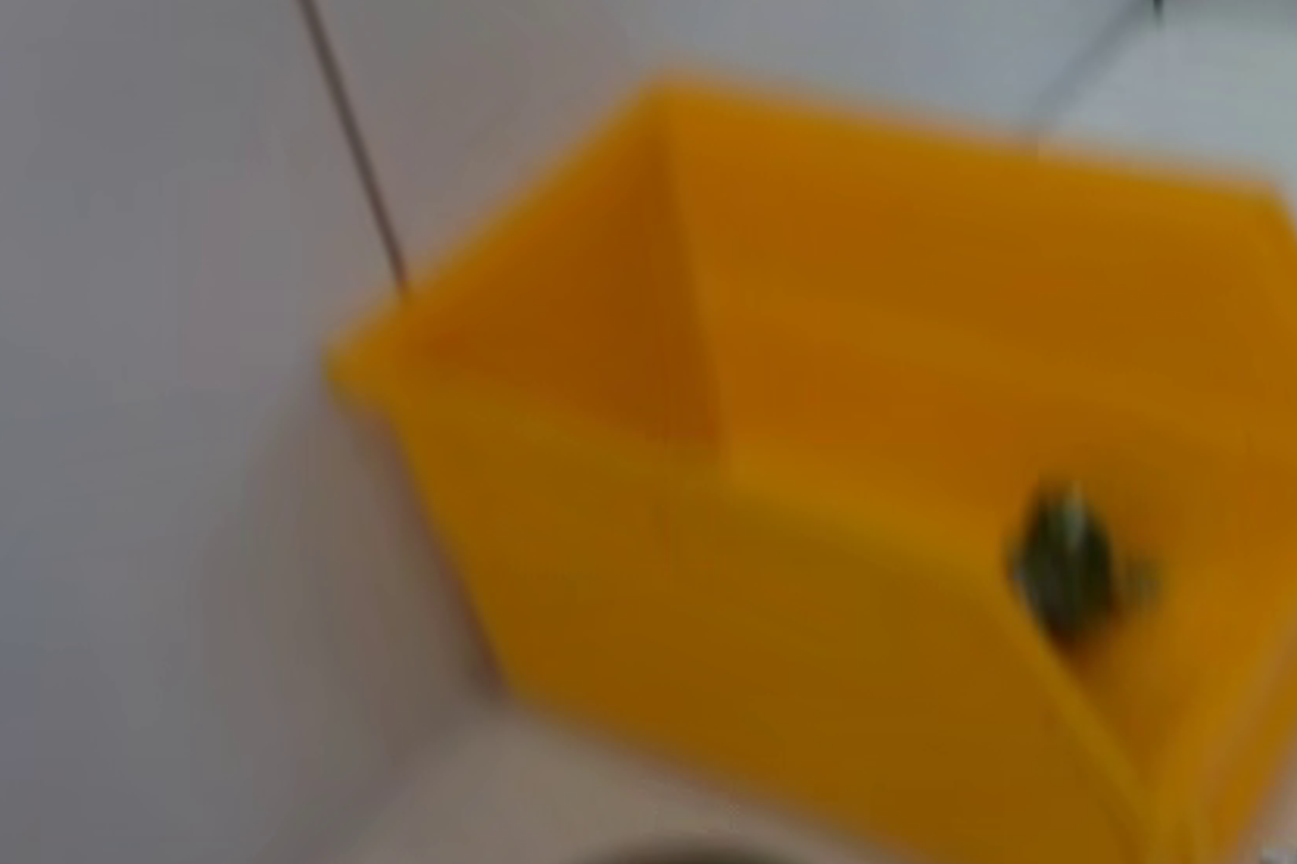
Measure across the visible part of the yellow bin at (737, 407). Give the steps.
True size ≈ 17.1 cm
Edge pixels: (726, 782), (988, 144)
Size in pixels = √((988 - 726)² + (782 - 144)²) = 690 px
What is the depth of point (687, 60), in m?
0.535
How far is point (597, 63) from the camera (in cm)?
50.6
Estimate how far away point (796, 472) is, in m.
0.558
